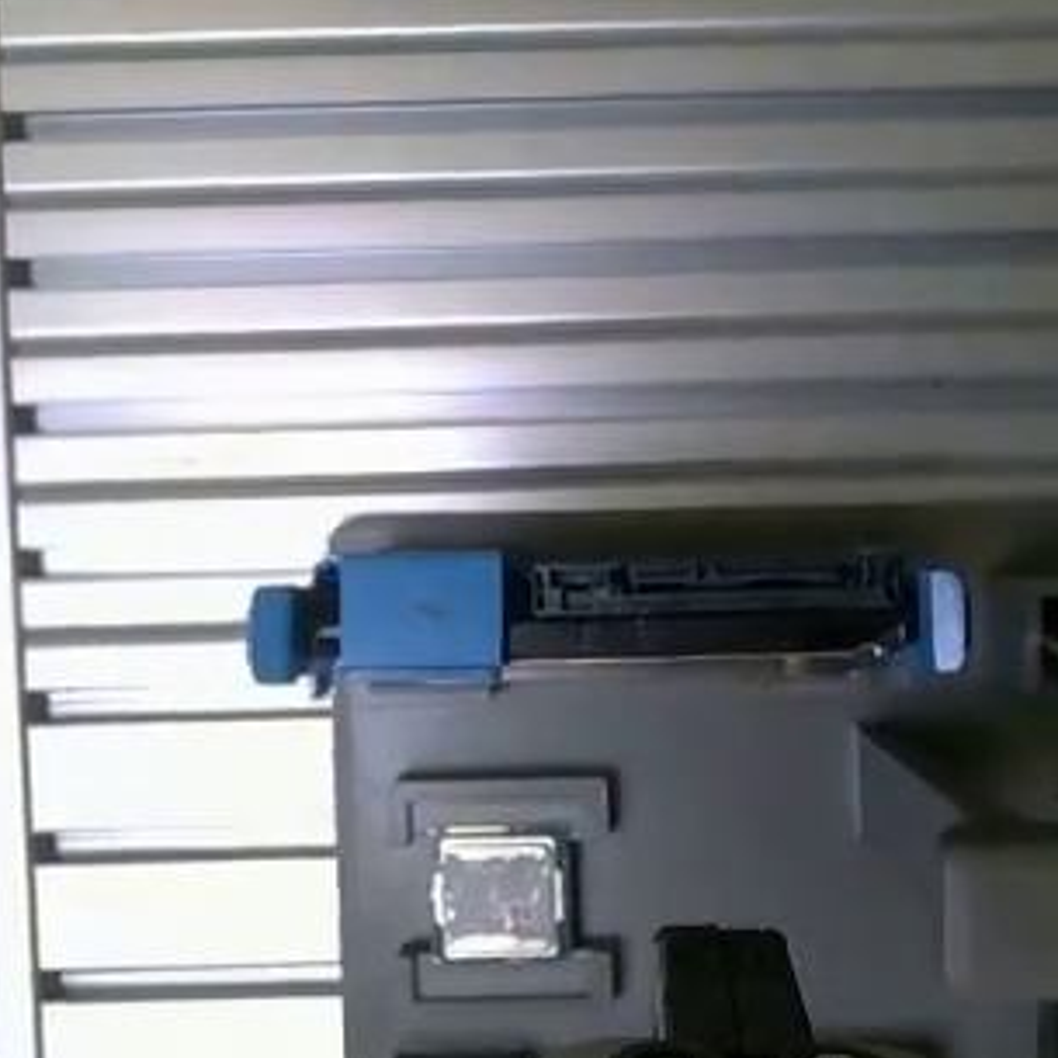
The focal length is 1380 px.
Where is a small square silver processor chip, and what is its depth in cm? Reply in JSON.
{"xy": [501, 879], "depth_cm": 36.3}
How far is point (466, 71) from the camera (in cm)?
37.2
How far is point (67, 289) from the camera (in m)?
0.375
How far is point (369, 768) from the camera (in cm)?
37.1
